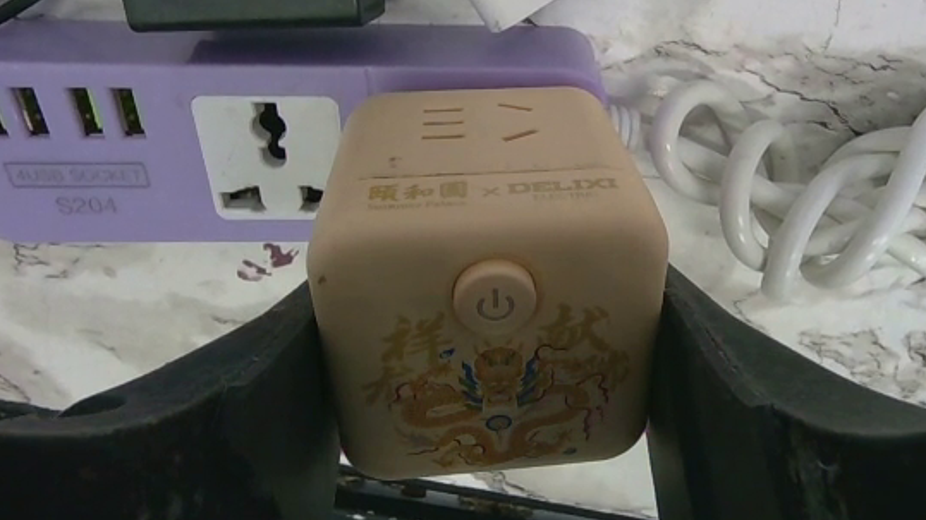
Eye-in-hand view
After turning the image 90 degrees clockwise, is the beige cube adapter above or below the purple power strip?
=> below
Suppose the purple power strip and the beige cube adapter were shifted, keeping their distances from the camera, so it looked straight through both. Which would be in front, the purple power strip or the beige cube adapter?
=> the beige cube adapter
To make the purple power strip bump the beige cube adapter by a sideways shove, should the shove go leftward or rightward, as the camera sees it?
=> rightward
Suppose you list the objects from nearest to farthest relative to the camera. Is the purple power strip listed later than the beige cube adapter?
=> yes
